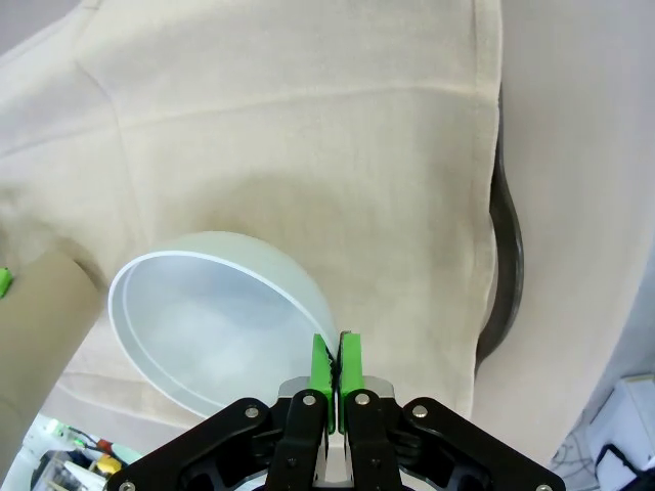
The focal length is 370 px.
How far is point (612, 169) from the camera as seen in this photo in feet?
0.514

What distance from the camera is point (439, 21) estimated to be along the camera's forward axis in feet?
0.423

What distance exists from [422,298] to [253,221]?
105 millimetres

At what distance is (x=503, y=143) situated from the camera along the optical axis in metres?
0.163

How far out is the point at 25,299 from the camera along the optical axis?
6.71 inches

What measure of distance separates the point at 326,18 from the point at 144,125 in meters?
0.112

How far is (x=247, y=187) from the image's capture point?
19.0 centimetres

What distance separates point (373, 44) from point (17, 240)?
315 millimetres

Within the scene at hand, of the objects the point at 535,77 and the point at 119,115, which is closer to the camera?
the point at 535,77

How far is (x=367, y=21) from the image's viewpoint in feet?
0.445

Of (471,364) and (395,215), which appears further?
(471,364)

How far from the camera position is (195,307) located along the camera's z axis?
179 mm

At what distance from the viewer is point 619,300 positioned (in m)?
0.195

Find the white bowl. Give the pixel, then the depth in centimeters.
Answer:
(206, 327), 18.4 centimeters

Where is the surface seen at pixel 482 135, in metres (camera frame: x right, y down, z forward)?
(0.068, -0.052, 0.150)

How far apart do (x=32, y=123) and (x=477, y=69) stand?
267 mm

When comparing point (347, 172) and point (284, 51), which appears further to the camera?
point (347, 172)

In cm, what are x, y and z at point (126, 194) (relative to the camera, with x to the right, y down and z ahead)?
(-12.3, -3.5, 20.1)
